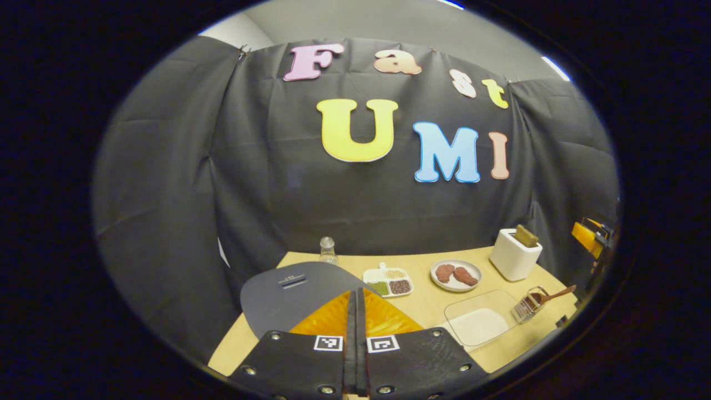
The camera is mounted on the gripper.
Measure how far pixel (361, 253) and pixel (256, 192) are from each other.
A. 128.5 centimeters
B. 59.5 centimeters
B. 59.5 centimeters
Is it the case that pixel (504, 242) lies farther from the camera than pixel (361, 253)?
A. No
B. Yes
A. No
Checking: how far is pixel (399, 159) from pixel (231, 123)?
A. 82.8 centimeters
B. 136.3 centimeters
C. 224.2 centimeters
A. 82.8 centimeters
